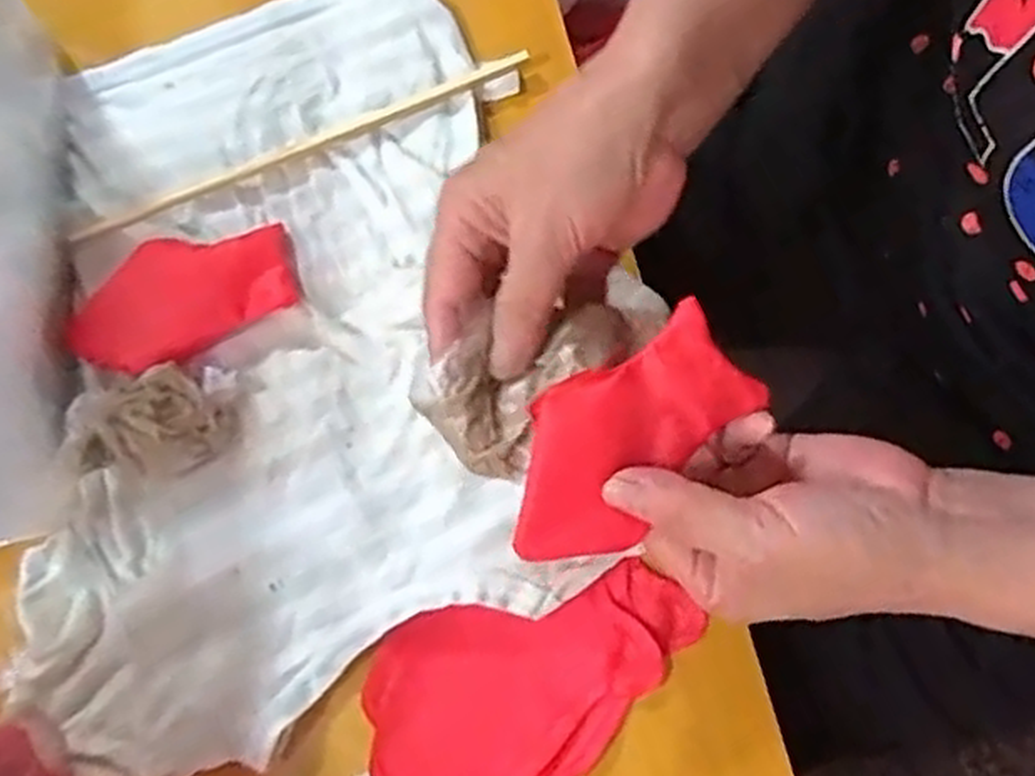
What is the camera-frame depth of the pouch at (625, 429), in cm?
33.8
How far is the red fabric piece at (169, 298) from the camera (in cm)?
43.0
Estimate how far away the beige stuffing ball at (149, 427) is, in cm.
40.9
